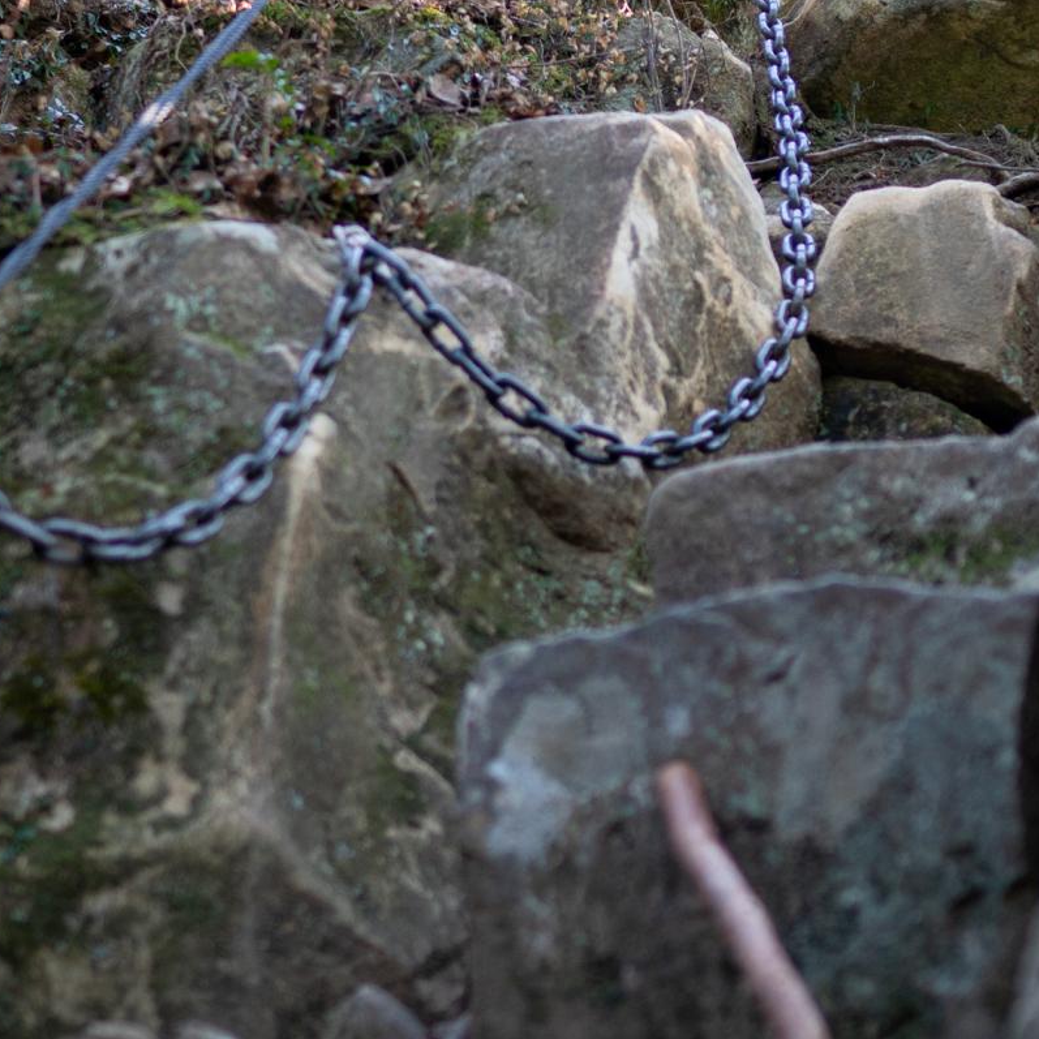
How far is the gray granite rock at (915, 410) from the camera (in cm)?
428.5
